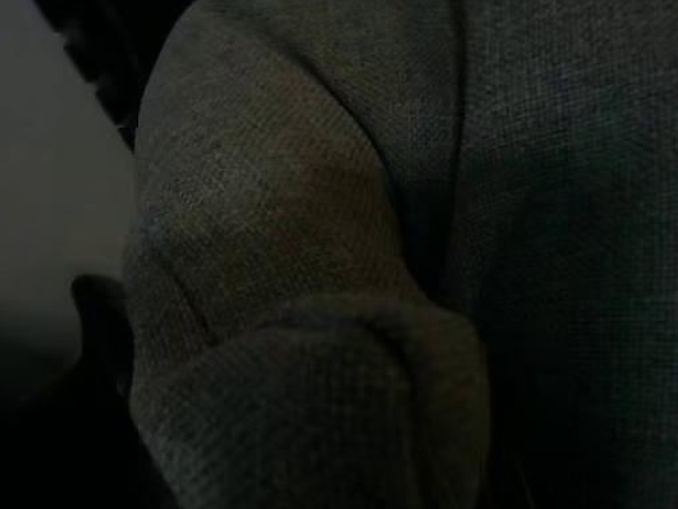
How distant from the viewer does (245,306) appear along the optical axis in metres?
0.067

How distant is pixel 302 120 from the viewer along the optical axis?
8.5cm

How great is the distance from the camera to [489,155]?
0.264 feet

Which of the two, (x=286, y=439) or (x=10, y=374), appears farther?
(x=10, y=374)

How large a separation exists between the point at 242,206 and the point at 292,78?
0.096ft

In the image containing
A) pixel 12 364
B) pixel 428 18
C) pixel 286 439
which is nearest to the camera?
pixel 286 439

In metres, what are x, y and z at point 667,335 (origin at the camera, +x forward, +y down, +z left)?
(0.066, 0.010, -0.039)

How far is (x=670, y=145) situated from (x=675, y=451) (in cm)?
3.7

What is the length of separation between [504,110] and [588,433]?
0.045 m

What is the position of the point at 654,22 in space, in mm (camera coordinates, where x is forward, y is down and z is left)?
(68, -28, -38)

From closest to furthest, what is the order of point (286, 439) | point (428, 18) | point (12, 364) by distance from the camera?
point (286, 439) < point (428, 18) < point (12, 364)

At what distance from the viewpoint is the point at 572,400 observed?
0.243 ft

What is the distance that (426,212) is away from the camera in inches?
3.47

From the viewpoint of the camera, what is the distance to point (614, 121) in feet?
0.228

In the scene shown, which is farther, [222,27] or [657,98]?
[222,27]

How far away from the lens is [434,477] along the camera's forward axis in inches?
2.59

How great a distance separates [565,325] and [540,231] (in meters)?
0.013

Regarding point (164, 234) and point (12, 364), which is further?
point (12, 364)

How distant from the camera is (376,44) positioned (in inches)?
3.68

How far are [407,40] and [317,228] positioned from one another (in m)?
0.040

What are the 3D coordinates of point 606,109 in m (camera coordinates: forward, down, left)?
(0.070, -0.018, -0.033)

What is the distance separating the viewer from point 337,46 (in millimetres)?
94

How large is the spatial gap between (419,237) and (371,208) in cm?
1.2
